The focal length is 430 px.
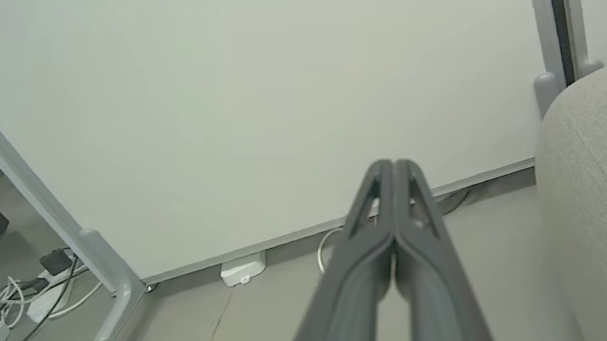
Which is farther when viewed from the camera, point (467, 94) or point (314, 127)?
point (314, 127)

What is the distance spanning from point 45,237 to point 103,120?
1287 millimetres

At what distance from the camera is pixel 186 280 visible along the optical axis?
1121 millimetres

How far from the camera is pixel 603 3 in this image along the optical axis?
58.4 cm

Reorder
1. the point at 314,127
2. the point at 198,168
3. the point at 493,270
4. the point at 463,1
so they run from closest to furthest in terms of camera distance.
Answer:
the point at 463,1, the point at 493,270, the point at 314,127, the point at 198,168

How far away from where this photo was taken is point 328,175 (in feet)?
2.735

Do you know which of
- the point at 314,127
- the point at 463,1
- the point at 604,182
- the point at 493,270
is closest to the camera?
the point at 604,182

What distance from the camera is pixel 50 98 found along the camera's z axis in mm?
831

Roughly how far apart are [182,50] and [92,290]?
0.835 metres

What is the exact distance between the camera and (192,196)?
2.968ft

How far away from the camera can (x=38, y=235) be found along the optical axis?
77.52 inches

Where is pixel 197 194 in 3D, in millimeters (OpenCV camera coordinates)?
(-203, 46, 901)

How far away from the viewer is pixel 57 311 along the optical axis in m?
1.283

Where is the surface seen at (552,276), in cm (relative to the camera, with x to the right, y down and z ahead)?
(39.0, 17.1, 62.0)

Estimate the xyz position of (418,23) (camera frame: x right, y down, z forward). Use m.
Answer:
(0.179, -0.236, 0.653)

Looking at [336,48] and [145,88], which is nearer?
[336,48]

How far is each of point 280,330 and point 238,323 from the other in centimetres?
11.3

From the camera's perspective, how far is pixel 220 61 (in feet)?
2.438

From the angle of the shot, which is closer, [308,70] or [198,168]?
[308,70]

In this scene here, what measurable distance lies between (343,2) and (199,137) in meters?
0.360

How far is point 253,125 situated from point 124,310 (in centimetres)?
50.5

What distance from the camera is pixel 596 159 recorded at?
318 millimetres

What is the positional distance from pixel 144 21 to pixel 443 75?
19.26 inches
